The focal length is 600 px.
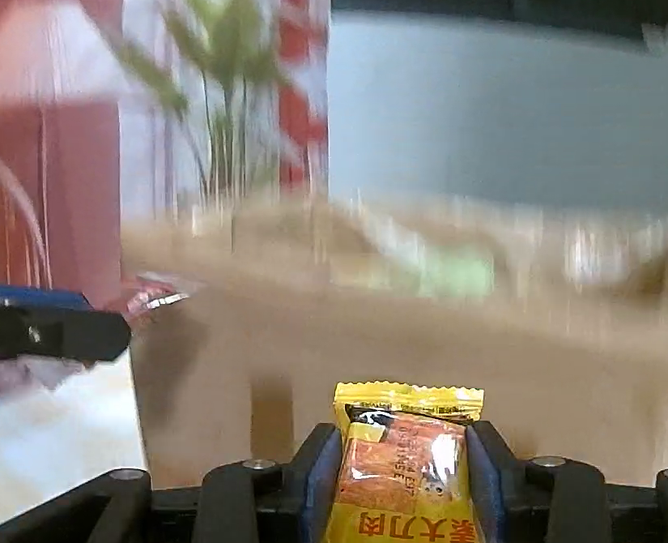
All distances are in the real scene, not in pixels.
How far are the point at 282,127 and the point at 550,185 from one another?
2.473ft

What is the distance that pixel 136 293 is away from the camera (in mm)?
310

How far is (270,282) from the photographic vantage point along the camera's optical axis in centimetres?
25.1

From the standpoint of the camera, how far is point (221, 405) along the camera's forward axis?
0.29 meters

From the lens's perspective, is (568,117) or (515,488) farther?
(568,117)

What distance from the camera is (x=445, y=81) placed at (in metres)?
1.27

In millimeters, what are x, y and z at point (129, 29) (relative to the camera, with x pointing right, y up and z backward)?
(-257, 295, -671)

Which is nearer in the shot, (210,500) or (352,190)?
(210,500)

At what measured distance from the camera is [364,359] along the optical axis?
23.6cm

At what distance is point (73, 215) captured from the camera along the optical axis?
2.196 ft

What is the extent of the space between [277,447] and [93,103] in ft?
1.78

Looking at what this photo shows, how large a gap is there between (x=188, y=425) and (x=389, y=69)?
3.542ft

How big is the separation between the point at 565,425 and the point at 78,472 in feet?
1.35

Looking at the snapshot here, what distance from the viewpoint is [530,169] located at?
134.9cm

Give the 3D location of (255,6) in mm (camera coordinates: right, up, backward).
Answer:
(-120, 382, -813)

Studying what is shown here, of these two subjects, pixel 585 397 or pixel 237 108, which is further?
pixel 237 108

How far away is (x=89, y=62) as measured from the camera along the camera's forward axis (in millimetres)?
641

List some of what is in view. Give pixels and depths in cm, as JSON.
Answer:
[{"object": "checked tablecloth", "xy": [2, 450], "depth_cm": 47.9}, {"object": "yellow snack packet", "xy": [406, 523], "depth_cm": 12.3}, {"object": "plant", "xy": [220, 20], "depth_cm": 77.4}]
